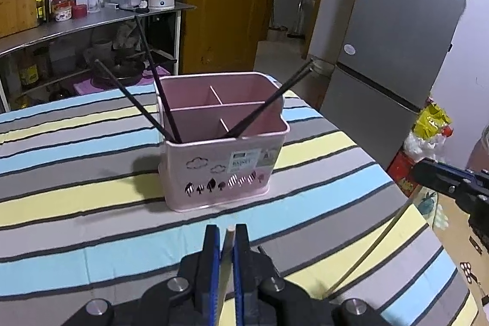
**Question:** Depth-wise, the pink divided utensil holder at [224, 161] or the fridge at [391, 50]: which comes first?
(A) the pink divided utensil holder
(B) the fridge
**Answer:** A

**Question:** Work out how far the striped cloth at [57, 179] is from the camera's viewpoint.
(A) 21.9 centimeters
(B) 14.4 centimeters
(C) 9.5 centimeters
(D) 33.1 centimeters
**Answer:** D

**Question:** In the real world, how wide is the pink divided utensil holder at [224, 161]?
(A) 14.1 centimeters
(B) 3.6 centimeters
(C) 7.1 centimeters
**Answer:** A

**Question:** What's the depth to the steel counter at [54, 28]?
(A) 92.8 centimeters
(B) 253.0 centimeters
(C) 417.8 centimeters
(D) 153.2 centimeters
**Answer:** A

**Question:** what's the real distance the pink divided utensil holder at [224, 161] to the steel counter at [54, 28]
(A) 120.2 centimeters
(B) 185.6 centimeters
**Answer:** A

